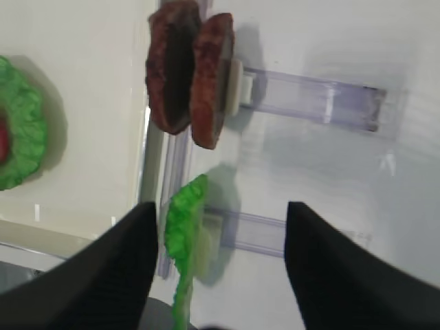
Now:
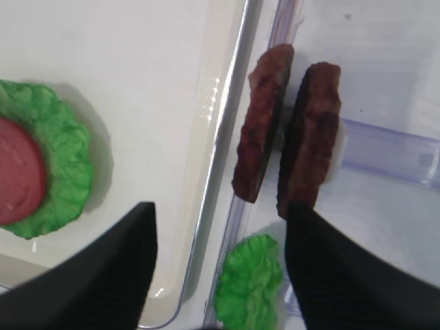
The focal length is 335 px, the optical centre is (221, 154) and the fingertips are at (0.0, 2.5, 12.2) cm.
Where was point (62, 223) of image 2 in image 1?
[23, 176]
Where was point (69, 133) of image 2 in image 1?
[23, 95]
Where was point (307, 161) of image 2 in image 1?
[198, 84]
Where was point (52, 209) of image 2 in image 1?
[15, 165]
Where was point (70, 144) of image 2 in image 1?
[25, 106]
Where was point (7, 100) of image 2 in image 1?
out of view
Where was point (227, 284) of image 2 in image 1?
[174, 223]
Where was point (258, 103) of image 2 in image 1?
[154, 39]
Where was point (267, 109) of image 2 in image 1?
[160, 42]
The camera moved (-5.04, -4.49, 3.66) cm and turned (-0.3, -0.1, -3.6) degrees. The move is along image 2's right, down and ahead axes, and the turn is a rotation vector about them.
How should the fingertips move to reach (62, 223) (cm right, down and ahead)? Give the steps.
In image 1: (23, 176)
Lens distortion: small
Corrected for the turn = (23, 176) rotated by (0.3, 0.1, 3.6) degrees = (23, 162)
Disparity in y = 162 - 223 = -61 px
Pixels from centre = 162 - 154 = 8 px
Depth = (focal length * move down - pixels from centre * move ahead) / disparity = (335 * (-4.49) - 8 * 3.66) / (-61) = (-1504.15 - 29.28) / (-61) = -1533.43 / (-61) = 25.1 cm
Right of the camera = (x - centre x) * depth / focal length = (62 - 221) * 25.1 / 335 = -11.9 cm
Down from the camera = (y - centre y) * depth / focal length = (223 - 154) * 25.1 / 335 = 5.2 cm
Offset = (right, down, depth) - fingertips = (-11.9, 5.2, 25.1) - (0.0, 2.5, 12.2) = (-11.9, 2.7, 12.9) cm
Would closing now pinch that exact spot? no
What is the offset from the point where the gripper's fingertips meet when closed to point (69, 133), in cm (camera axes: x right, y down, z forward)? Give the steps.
In image 1: (23, 95)
Lens distortion: small
Corrected for the turn = (23, 95) rotated by (0.3, 0.1, 3.6) degrees = (28, 81)
Disparity in y = 81 - 133 = -52 px
Pixels from centre = 81 - 154 = -73 px
Depth = (focal length * move down - pixels from centre * move ahead) / disparity = (335 * (-4.49) - (-73) * 3.66) / (-52) = (-1504.15 - (-267.18)) / (-52) = -1236.97 / (-52) = 23.8 cm
Right of the camera = (x - centre x) * depth / focal length = (69 - 221) * 23.8 / 335 = -10.8 cm
Down from the camera = (y - centre y) * depth / focal length = (133 - 154) * 23.8 / 335 = -1.5 cm
Offset = (right, down, depth) - fingertips = (-10.8, -1.5, 23.8) - (0.0, 2.5, 12.2) = (-10.8, -4.0, 11.6) cm
Would closing now pinch that exact spot? no
